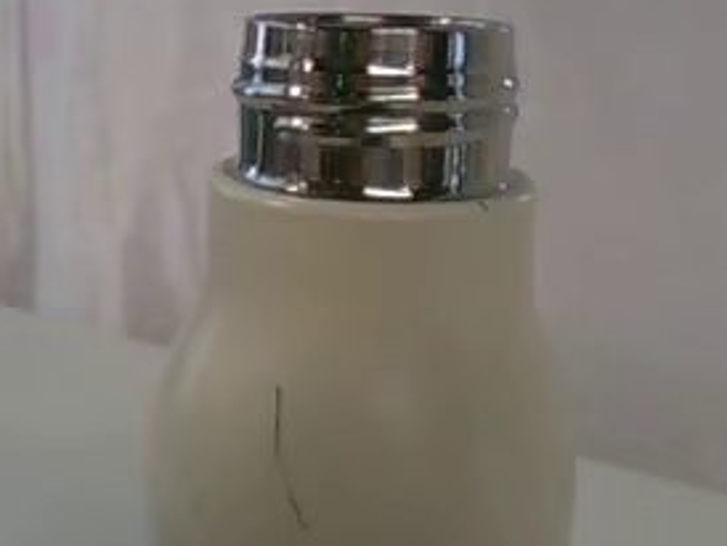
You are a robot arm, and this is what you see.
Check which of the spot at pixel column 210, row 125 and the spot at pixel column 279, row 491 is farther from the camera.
spot at pixel column 210, row 125
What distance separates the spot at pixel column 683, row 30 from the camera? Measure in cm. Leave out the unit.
51.3
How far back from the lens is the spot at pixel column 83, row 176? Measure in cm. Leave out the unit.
71.5
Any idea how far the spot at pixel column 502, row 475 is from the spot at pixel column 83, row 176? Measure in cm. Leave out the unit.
61.6
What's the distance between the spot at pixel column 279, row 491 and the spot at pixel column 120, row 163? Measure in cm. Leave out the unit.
58.5
